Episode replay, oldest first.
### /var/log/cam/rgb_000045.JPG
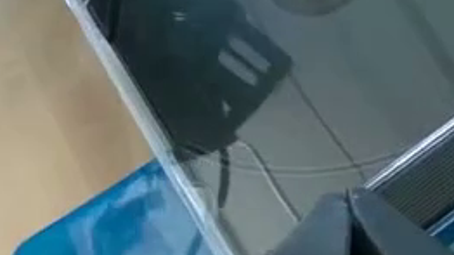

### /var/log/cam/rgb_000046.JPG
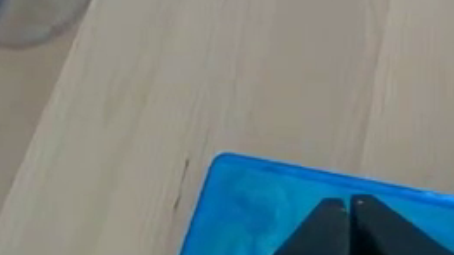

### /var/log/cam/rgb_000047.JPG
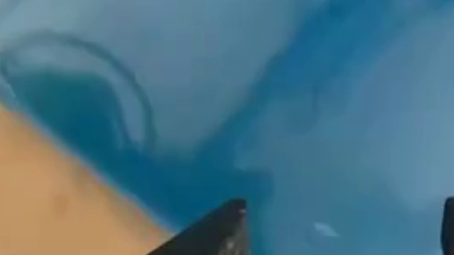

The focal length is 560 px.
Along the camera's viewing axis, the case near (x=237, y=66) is 161 mm out.
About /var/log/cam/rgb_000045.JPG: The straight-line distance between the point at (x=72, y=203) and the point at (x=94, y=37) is 55 mm.
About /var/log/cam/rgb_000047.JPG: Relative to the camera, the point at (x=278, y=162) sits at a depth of 164 mm.
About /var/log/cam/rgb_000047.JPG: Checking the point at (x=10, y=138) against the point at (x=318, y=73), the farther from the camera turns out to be the point at (x=318, y=73).
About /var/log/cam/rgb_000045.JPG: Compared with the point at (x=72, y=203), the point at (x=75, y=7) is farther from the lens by 37 mm.
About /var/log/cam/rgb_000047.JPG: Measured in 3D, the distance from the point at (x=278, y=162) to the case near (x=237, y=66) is 30 mm.
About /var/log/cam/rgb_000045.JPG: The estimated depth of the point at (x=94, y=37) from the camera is 178 mm.
